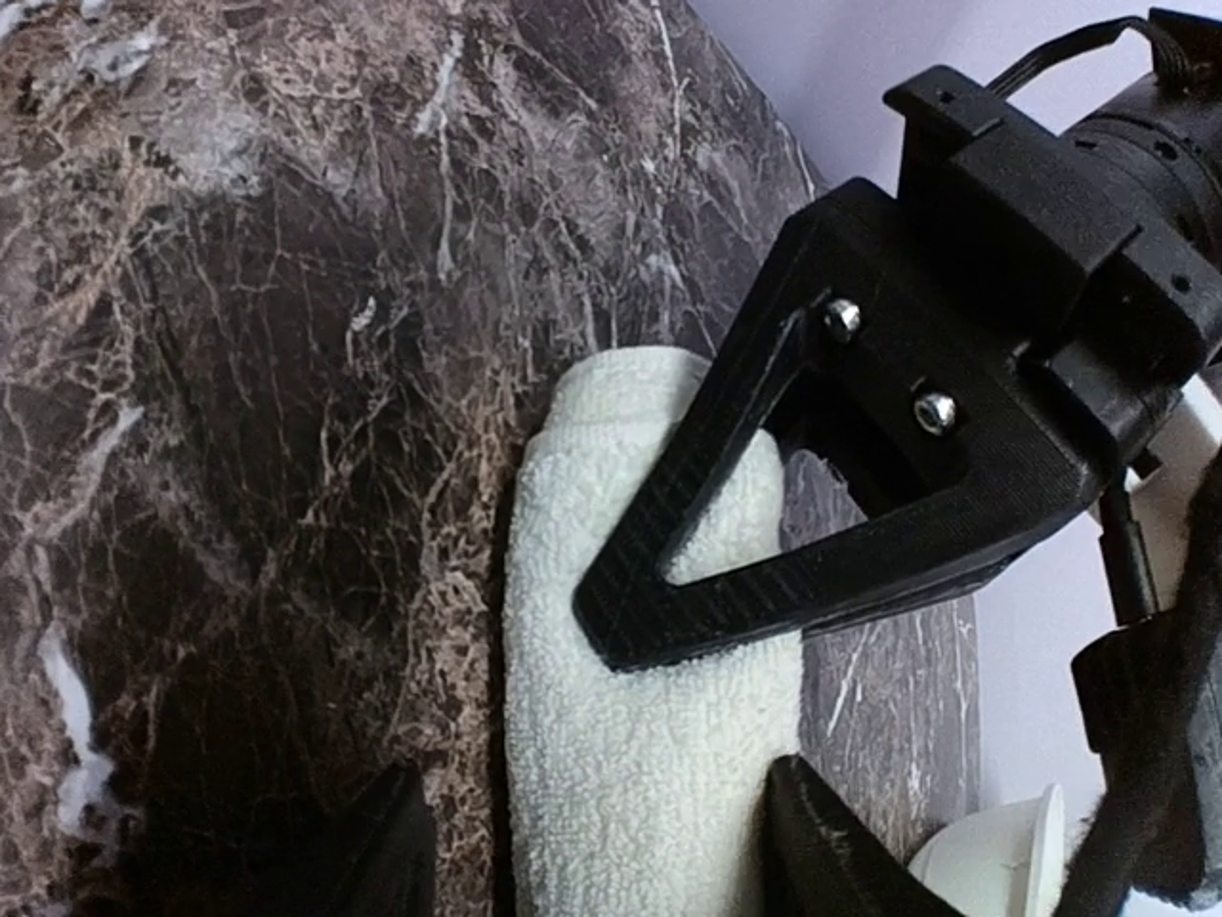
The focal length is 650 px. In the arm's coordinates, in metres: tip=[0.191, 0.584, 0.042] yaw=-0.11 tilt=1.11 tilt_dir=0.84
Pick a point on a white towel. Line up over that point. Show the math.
White towel: pixel (638, 768)
Where the gripper would land: (595, 792)
Gap right in the picture ≈ 0.003 m
Gap up in the picture ≈ 0.004 m
Picture right, in the arm's axes = (cos(yaw), sin(yaw)) = (cos(-0.11), sin(-0.11)) = (0.994, -0.110)
Picture up, in the arm's axes = (-sin(yaw), cos(yaw)) = (0.110, 0.994)
Move = gap right · picture right + gap up · picture up = 0.003 · (0.994, -0.110) + 0.004 · (0.110, 0.994) = (0.003, 0.004) m
Goal = tip + move = (0.191, 0.584) + (0.003, 0.004) = (0.194, 0.588) m
Distance to move = √(0.003² + 0.004²) = 0.005 m
Lined up to begin with (within 0.02 m)? 0.005 < 0.02, so yes
